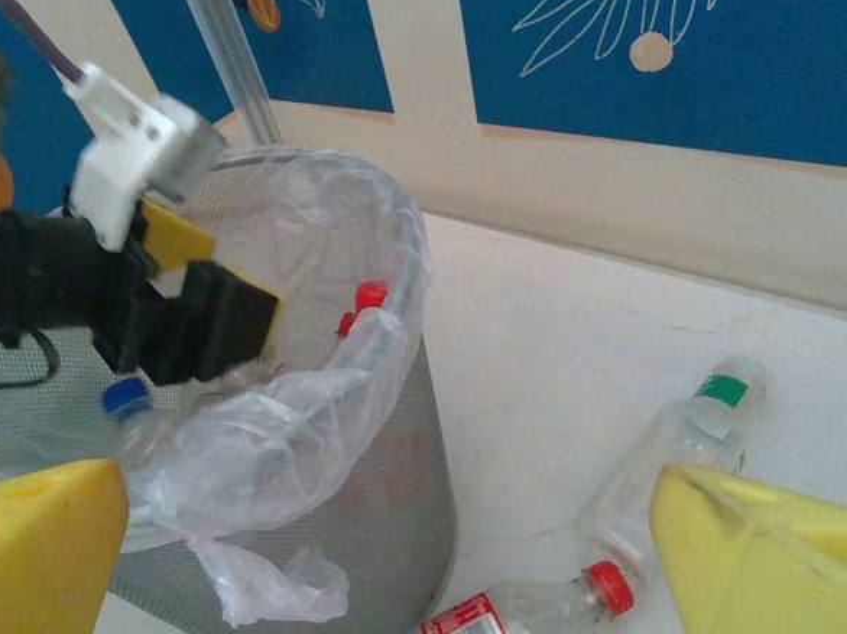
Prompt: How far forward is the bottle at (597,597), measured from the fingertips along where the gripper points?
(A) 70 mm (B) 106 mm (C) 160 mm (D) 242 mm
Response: (C) 160 mm

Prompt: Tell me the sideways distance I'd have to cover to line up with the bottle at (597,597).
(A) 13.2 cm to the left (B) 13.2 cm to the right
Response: (B) 13.2 cm to the right

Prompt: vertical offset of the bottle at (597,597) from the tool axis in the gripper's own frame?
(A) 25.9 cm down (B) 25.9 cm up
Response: (A) 25.9 cm down

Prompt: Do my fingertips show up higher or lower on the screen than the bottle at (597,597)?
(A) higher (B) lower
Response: (A) higher

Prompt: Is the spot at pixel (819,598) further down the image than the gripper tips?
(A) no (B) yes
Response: (B) yes

